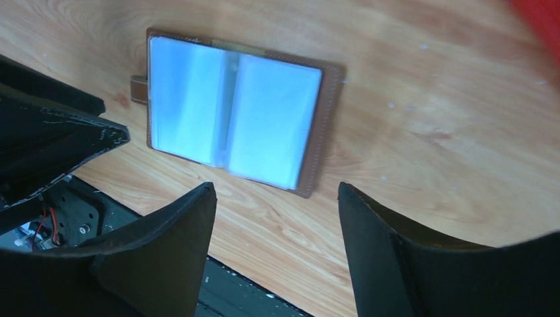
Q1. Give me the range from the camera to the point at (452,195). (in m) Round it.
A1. 0.20

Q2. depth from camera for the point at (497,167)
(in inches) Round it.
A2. 7

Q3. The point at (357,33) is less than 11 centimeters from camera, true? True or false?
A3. False

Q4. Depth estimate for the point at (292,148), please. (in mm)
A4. 214

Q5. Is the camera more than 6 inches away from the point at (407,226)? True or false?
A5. False

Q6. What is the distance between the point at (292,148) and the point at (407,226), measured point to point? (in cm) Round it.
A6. 13

